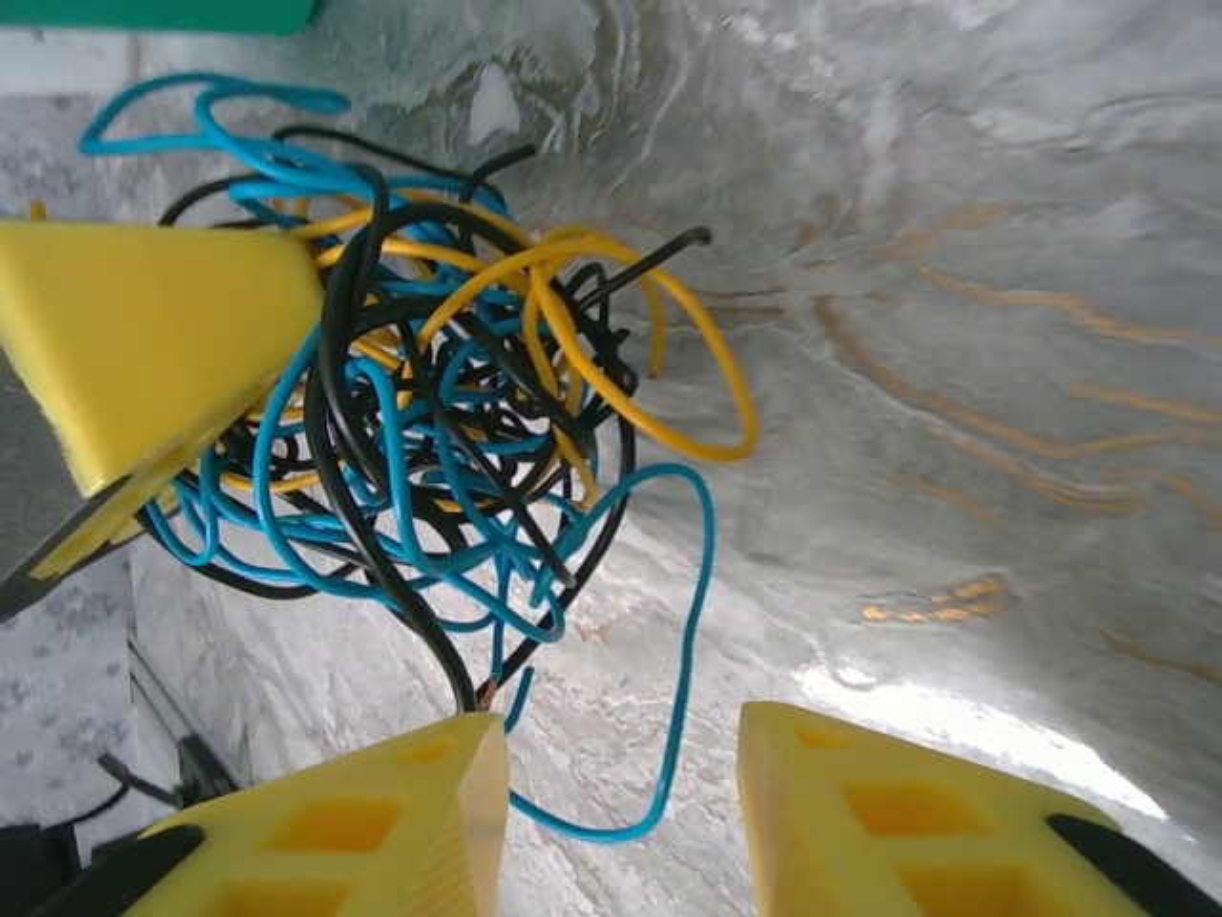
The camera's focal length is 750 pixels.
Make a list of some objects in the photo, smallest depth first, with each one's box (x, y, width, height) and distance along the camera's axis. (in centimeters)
black wire: [160, 124, 550, 587], 8.8 cm
yellow wire: [523, 319, 77, 191], 10.7 cm

